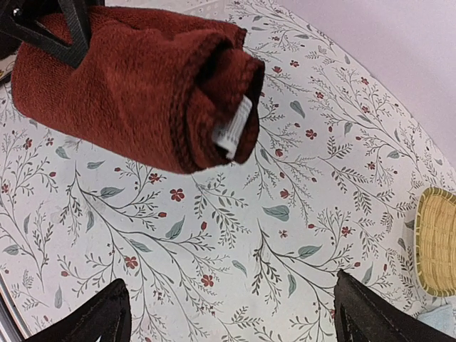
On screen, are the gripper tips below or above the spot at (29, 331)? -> The gripper tips appear above the spot at (29, 331) in the image.
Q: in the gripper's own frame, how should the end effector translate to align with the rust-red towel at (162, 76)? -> To line the gripper up with the rust-red towel at (162, 76), it should move 2.4 cm left and 8.3 cm up.
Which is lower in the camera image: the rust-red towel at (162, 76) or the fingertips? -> In the camera image, the fingertips appear lower than the rust-red towel at (162, 76).
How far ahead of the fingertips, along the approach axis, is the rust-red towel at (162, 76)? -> Ignoring sideways offset, the rust-red towel at (162, 76) is ahead of the fingertips along the gripper's pointing direction by 2.1 cm.
